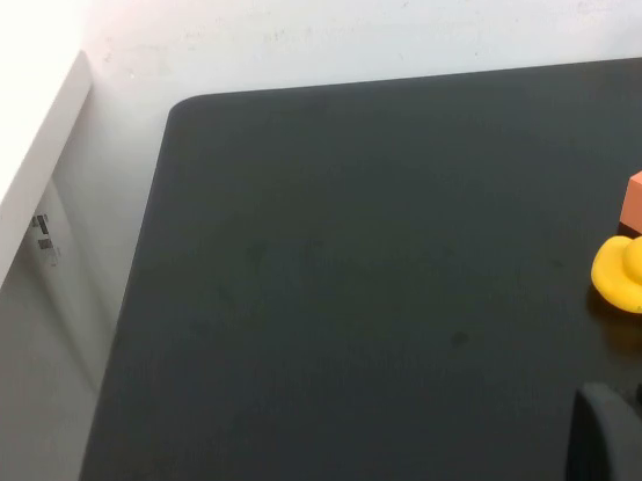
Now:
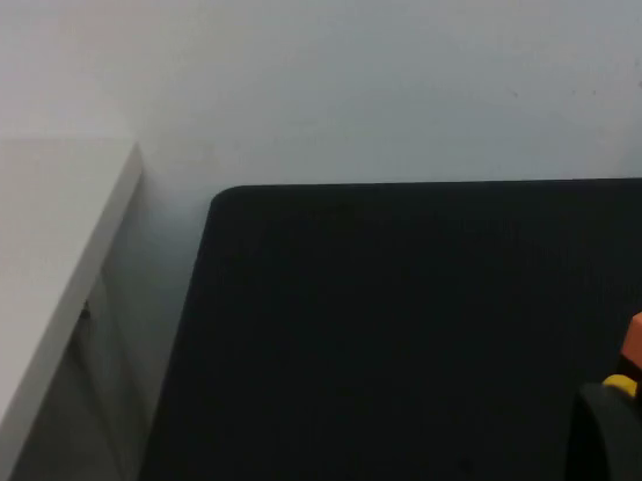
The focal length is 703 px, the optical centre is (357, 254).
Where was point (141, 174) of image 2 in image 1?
[91, 88]
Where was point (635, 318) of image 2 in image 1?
[632, 179]
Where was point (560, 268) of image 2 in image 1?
[548, 147]
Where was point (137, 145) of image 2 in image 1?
[83, 53]
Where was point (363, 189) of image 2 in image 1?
[332, 89]
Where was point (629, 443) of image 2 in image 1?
on the gripper
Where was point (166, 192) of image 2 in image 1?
[120, 107]
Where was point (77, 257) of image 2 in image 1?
[19, 160]
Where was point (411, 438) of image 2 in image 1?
[400, 317]
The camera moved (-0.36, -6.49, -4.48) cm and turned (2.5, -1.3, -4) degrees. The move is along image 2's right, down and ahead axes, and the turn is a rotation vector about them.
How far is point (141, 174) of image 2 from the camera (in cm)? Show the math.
Same point in image 1: (91, 88)
Lens distortion: small
Corrected for the turn = (91, 88) rotated by (-2.5, 1.3, 4) degrees = (122, 104)
Parallax in y = 104 - 174 = -70 px
Pixels from centre = 104 - 254 = -150 px
Depth = (focal length * move down - pixels from centre * move ahead) / parallax = (703 * (-6.49) - (-150) * (-4.48)) / (-70) = (-4562.47 - 672) / (-70) = -5234.47 / (-70) = 74.8 cm
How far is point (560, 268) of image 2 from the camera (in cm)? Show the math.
Same point in image 1: (548, 147)
Lens distortion: small
Corrected for the turn = (548, 147) rotated by (-2.5, 1.3, 4) degrees = (570, 192)
Parallax in y = 192 - 268 = -76 px
Pixels from centre = 192 - 254 = -62 px
Depth = (focal length * move down - pixels from centre * move ahead) / parallax = (703 * (-6.49) - (-62) * (-4.48)) / (-76) = (-4562.47 - 277.76) / (-76) = -4840.23 / (-76) = 63.7 cm
